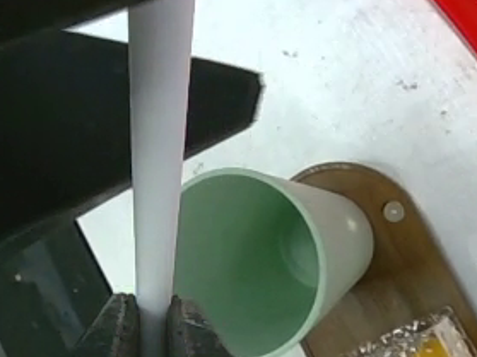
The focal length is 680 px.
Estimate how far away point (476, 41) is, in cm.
34.4
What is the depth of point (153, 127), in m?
0.125
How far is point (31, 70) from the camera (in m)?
0.157
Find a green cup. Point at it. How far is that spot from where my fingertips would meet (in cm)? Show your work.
Where the fingertips would meet: pixel (150, 313), depth ≈ 14.9 cm
Green cup: pixel (272, 248), depth ≈ 41.1 cm
Forward = object depth - fingertip depth = 41.1 - 14.9 = 26.2 cm
Right of the fingertips ≈ 6.9 cm
Down from the fingertips ≈ -0.6 cm
Total distance = √(forward² + right² + down²) = √(26.2² + 6.9² + (-0.6)²) = 27.1 cm
